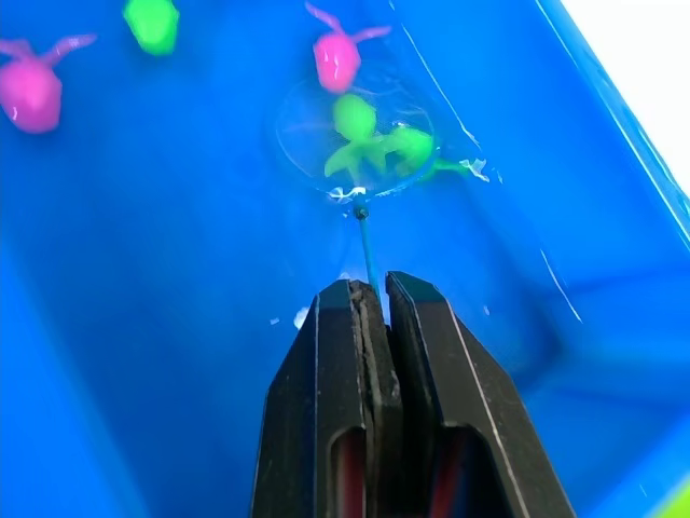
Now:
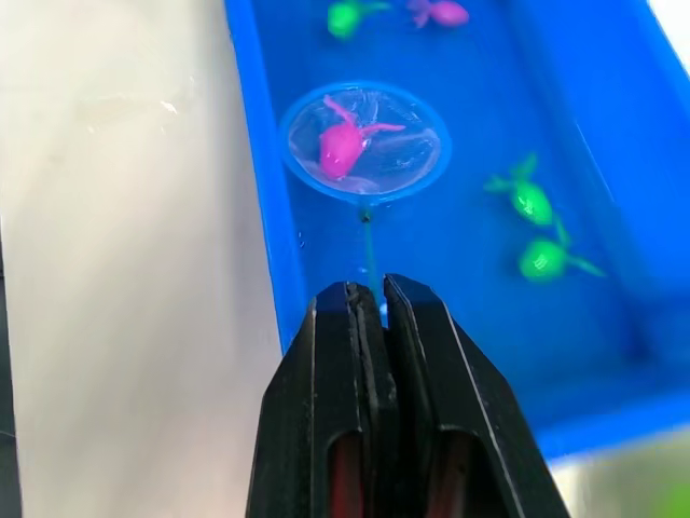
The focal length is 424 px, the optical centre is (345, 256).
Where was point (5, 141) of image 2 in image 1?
out of view
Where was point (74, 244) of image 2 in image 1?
out of view
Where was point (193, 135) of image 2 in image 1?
out of view
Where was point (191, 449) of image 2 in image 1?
out of view
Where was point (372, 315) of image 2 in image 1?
on the gripper
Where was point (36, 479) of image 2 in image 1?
out of view
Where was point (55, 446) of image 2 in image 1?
out of view
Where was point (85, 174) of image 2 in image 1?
out of view
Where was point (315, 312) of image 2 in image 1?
on the gripper
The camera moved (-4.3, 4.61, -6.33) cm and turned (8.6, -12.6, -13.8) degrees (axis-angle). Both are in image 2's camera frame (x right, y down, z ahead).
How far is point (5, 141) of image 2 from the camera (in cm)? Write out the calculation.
Same point in image 1: out of view, so can't triangulate
Depth: about 22.3 cm
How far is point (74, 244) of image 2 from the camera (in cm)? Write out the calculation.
Same point in image 1: out of view, so can't triangulate
Depth: about 20.5 cm
